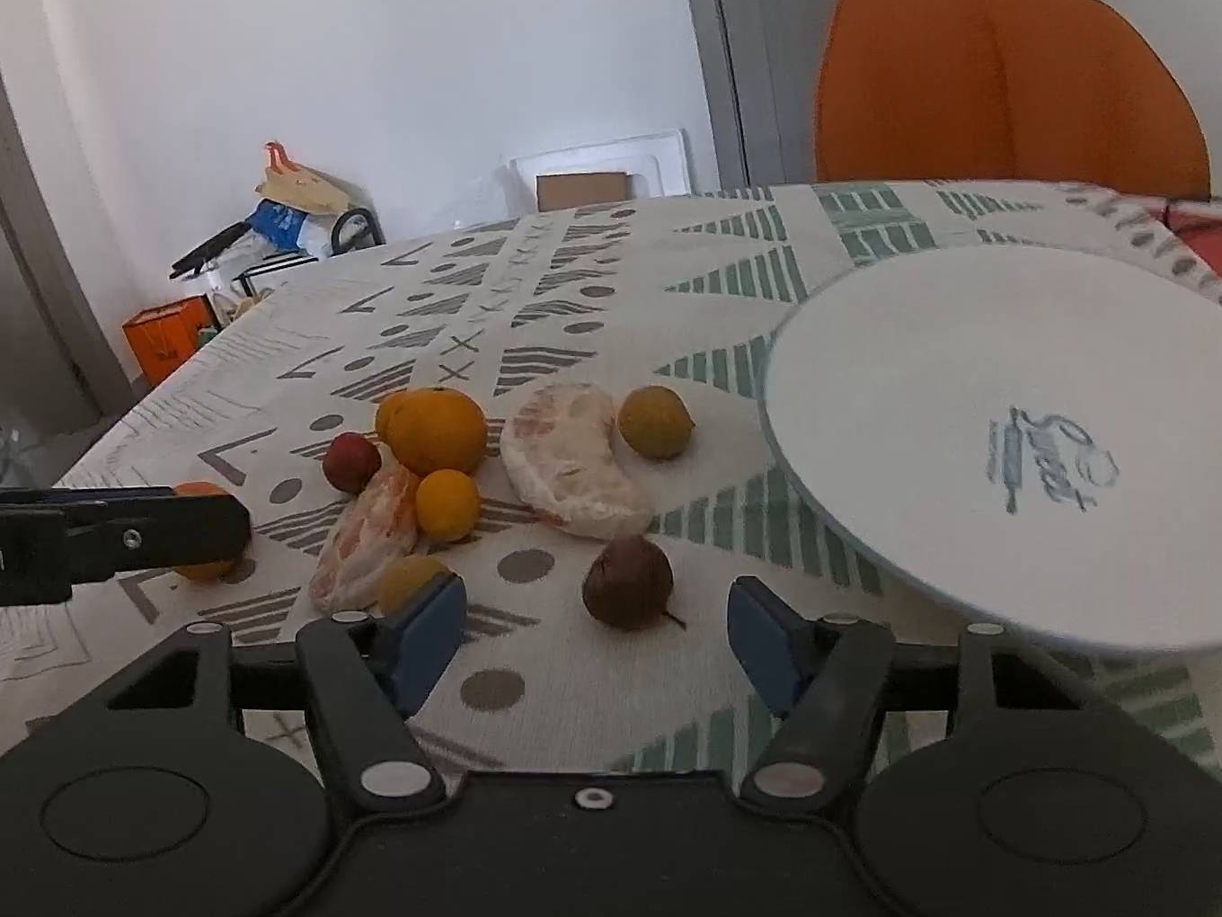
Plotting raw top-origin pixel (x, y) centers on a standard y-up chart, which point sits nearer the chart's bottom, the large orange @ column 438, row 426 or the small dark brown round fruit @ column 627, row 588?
the large orange
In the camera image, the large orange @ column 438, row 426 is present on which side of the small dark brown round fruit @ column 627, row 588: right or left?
left
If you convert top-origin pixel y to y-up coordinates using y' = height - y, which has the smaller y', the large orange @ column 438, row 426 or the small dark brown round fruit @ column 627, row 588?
the small dark brown round fruit
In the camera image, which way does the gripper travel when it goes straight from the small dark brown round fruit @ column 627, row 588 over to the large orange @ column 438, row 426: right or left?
left
